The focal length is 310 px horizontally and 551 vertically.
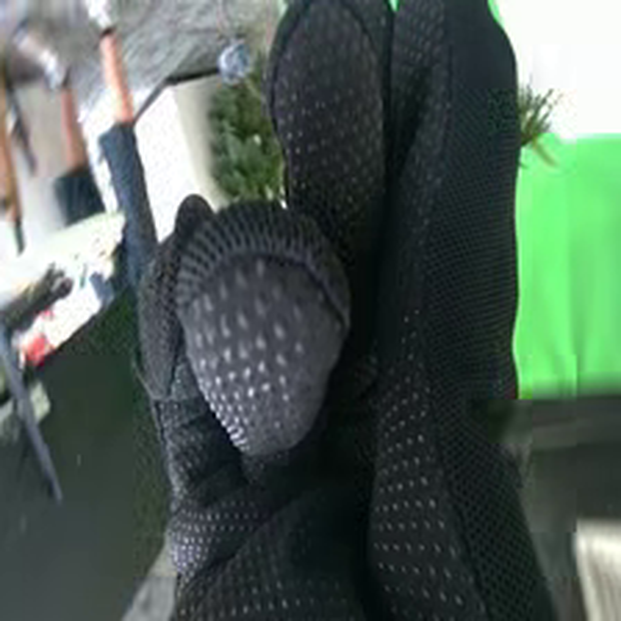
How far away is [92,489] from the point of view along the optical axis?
472 mm

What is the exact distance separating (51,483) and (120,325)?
154mm

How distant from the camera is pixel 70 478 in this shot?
1.475ft

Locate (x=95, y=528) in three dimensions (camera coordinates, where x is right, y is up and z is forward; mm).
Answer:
(-333, -189, 474)

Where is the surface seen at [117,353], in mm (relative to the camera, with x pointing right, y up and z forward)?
(-321, -42, 510)

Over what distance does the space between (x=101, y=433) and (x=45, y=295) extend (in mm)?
139

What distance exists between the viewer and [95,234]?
0.44 meters

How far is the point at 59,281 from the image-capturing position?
429 millimetres

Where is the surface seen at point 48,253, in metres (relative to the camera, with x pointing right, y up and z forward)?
(-0.345, 0.040, 0.404)

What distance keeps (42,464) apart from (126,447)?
0.359 ft

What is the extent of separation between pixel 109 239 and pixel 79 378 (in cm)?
12.6

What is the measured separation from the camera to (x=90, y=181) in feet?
2.39

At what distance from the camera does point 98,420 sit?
482 millimetres

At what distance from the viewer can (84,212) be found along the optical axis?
2.342 feet

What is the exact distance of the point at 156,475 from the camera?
0.55m

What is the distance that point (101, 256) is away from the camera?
1.504ft
